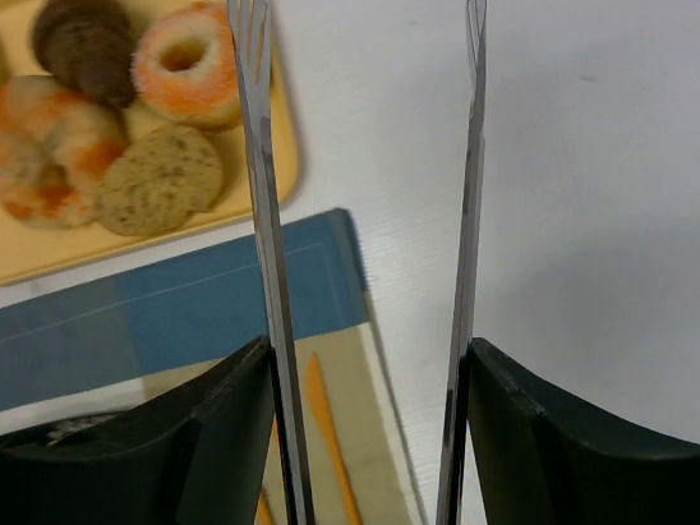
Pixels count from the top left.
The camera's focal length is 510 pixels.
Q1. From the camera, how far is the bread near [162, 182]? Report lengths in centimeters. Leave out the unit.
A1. 35.1

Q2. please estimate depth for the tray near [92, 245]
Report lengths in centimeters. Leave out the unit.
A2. 39.4

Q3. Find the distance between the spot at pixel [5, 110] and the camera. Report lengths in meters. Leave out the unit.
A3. 0.355

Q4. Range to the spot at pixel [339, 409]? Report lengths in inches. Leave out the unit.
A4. 13.7

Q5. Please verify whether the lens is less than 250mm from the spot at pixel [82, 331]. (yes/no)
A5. no

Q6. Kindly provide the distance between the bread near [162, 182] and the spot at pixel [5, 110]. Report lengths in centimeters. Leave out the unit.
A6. 12.0

